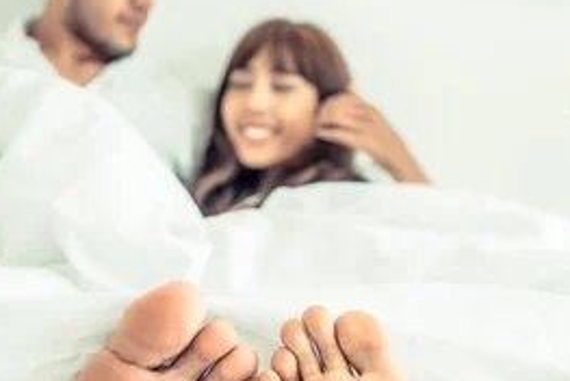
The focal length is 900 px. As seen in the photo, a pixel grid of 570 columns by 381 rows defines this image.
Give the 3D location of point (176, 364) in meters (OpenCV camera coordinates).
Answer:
(-0.06, 0.10, 0.49)

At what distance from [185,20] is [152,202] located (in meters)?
0.61

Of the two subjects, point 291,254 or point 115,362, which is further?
point 291,254

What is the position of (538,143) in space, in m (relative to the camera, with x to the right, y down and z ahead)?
(0.36, -0.06, 1.34)

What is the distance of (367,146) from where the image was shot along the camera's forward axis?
1.27m

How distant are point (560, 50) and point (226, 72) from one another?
0.48 m

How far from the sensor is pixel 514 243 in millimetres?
814

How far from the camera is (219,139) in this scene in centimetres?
128

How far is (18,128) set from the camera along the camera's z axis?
84cm

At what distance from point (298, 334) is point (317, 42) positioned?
2.73 ft

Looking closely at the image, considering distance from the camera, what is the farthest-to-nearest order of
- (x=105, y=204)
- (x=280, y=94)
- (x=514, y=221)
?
(x=280, y=94), (x=514, y=221), (x=105, y=204)

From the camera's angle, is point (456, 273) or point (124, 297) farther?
point (456, 273)

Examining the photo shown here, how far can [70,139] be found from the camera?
0.81m

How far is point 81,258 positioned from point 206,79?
2.17 feet

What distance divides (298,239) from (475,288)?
0.93ft

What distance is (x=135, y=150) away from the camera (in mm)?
819

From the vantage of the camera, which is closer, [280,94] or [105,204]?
[105,204]

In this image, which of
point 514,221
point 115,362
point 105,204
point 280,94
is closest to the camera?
point 115,362

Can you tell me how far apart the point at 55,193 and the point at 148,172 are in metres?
0.10

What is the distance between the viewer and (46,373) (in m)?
0.48

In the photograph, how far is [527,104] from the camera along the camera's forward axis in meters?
1.34

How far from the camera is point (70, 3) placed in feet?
4.12

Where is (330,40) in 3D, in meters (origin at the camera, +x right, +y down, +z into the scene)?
(0.06, -0.21, 1.29)
